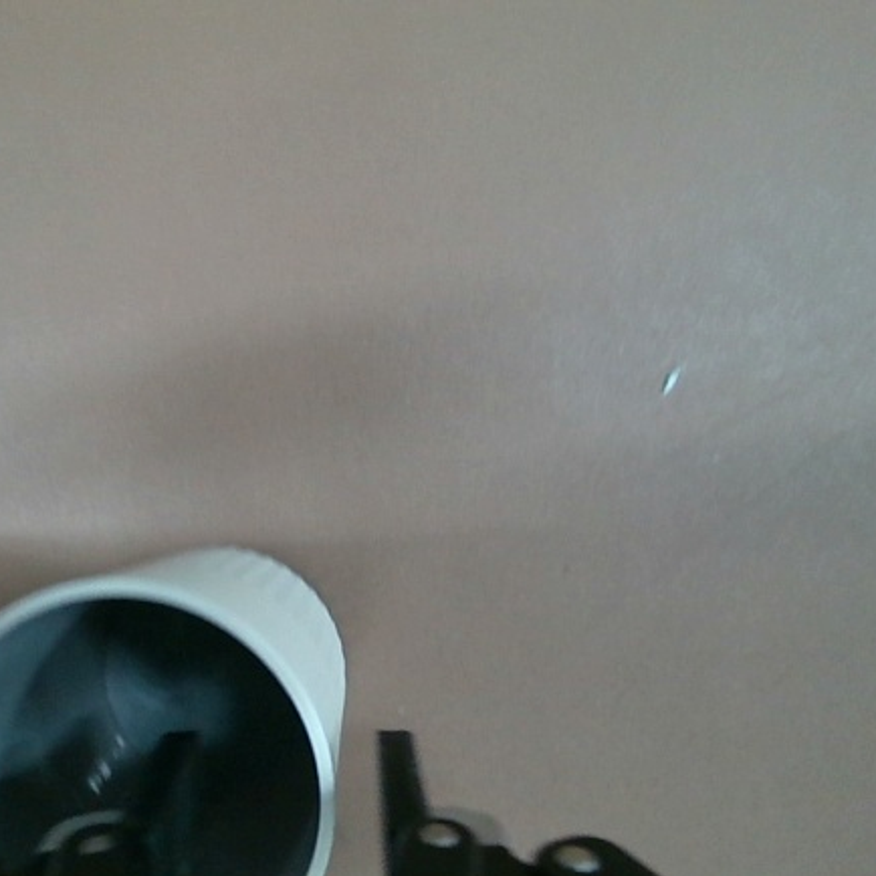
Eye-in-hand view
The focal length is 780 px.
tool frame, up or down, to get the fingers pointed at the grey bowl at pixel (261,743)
Down.
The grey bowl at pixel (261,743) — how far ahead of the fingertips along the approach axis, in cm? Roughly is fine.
6 cm.
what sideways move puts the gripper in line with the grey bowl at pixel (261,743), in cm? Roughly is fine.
Left by 1 cm.
